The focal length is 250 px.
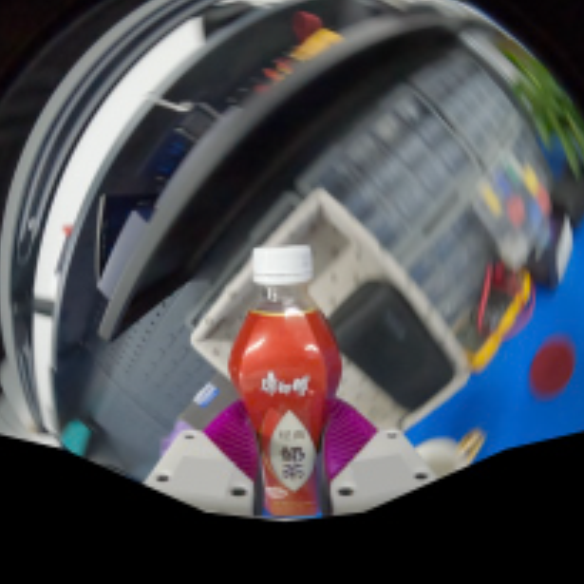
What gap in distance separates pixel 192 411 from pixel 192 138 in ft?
1.590

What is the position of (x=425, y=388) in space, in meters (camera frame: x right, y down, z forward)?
(0.201, 0.144, 0.313)

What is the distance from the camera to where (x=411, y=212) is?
33.0 cm

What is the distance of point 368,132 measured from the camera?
0.297 metres

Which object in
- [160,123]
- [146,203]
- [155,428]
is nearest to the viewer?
[160,123]

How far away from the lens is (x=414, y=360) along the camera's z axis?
0.294 m

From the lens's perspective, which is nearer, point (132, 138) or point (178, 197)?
point (178, 197)

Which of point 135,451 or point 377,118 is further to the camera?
point 135,451

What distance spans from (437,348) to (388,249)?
0.530ft

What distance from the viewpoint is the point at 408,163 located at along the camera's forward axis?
0.308 meters

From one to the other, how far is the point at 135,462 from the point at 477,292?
5.529ft

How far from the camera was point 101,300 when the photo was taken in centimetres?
60.4

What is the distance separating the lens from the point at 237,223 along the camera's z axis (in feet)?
1.683

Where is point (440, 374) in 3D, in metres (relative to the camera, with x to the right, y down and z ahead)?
(0.219, 0.121, 0.304)

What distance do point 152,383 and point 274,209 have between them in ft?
2.265

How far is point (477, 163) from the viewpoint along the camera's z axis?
28.7cm

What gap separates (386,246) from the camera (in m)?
0.348

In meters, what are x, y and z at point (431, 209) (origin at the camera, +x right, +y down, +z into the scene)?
(0.216, -0.128, 0.325)

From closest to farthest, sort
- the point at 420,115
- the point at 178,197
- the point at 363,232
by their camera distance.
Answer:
the point at 178,197 < the point at 363,232 < the point at 420,115

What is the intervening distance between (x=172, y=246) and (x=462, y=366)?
17.63 inches

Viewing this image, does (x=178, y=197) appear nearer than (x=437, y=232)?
Yes

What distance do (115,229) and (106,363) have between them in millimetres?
640

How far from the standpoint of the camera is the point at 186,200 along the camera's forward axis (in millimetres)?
212
